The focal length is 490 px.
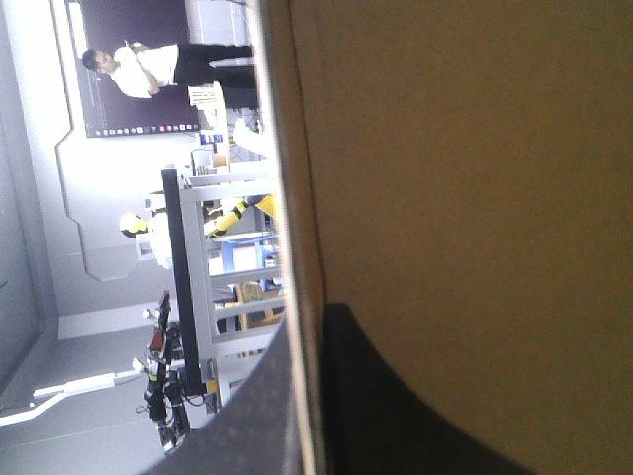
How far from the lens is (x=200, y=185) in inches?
72.51

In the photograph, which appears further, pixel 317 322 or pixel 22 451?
pixel 22 451

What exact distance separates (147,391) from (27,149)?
12.817ft

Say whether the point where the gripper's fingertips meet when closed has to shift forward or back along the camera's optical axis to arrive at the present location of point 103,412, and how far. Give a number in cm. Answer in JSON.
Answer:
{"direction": "forward", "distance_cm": 361.8}

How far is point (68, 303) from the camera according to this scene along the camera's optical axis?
5.291 meters

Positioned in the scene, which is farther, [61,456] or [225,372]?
[61,456]

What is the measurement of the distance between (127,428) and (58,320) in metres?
2.205

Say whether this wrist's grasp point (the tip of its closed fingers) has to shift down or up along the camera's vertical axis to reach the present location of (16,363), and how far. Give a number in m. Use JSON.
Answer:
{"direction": "down", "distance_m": 1.356}

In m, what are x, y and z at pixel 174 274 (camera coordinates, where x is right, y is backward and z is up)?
(-0.507, -1.801, -0.228)

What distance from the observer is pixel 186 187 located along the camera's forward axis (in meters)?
1.777

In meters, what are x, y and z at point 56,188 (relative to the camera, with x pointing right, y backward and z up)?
(-2.572, -4.968, 0.244)

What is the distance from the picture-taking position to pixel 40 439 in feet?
11.492

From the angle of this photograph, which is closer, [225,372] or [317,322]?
[317,322]

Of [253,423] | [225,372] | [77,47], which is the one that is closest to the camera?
[253,423]

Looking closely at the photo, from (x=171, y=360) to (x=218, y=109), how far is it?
6.890ft

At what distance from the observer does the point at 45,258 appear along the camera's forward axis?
505.3cm

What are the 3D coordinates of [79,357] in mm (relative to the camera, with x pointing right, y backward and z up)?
(-2277, -4831, -1420)

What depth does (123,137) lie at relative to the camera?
196.49 inches

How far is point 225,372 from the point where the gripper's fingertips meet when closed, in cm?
204.1

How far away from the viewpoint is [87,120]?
4.857 metres

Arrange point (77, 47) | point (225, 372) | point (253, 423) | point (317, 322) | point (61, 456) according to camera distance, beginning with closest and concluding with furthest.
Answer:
1. point (253, 423)
2. point (317, 322)
3. point (225, 372)
4. point (61, 456)
5. point (77, 47)

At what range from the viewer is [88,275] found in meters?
5.267

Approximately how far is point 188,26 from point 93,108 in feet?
4.039

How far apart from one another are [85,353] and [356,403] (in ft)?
18.021

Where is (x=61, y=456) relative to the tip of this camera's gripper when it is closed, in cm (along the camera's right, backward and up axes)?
(-170.8, -324.5, -163.3)

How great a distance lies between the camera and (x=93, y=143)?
4.941m
